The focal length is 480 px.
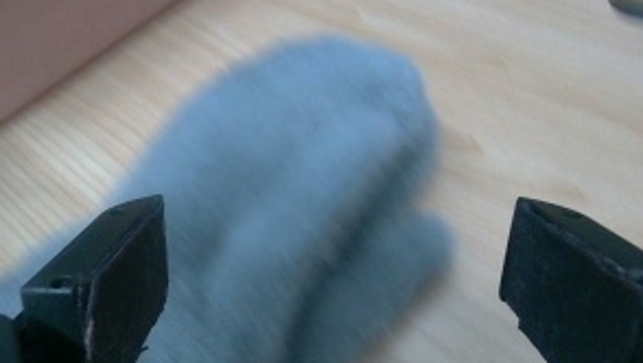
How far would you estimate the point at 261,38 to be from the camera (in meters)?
0.30

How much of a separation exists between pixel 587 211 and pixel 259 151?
14.3 centimetres

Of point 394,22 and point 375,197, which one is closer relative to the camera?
point 375,197

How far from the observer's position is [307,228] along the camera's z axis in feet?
0.58

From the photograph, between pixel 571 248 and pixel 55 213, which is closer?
pixel 571 248

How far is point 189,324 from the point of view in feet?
0.52

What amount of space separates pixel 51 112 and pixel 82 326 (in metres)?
0.25

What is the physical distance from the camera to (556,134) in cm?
24.0

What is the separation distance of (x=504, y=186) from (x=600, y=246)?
148 millimetres

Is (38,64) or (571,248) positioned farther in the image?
(38,64)

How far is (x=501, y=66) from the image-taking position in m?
0.27

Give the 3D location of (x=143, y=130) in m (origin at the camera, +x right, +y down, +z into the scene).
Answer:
(-0.099, -0.028, 0.258)

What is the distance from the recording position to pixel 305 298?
0.539 feet

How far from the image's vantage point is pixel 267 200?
0.599 ft

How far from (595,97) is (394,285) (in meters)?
0.16

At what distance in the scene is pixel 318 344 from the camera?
0.16 m

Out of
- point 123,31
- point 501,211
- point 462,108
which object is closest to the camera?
point 501,211

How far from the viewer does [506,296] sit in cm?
10.0

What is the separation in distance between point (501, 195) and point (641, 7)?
177 millimetres

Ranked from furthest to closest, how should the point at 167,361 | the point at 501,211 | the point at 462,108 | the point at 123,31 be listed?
1. the point at 123,31
2. the point at 462,108
3. the point at 501,211
4. the point at 167,361

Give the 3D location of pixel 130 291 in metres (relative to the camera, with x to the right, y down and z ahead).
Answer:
(-0.033, 0.019, 0.078)

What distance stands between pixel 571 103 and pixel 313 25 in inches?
6.18

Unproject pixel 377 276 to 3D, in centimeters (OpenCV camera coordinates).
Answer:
(2.0, 3.4, 17.2)
